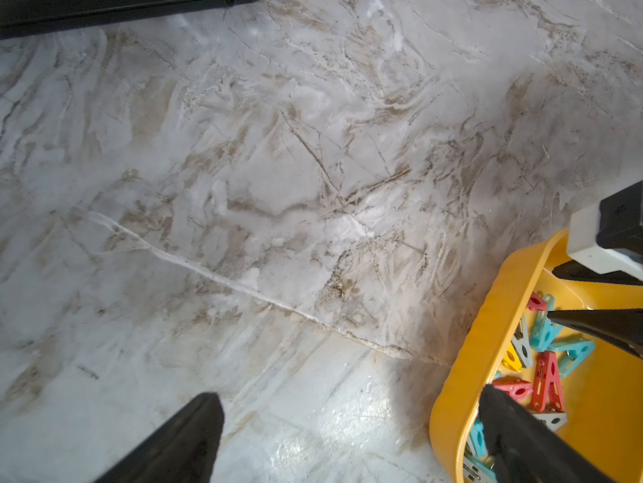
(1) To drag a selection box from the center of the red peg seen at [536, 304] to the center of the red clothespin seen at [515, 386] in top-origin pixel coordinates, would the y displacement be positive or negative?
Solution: Positive.
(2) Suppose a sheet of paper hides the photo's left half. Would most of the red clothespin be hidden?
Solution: No.
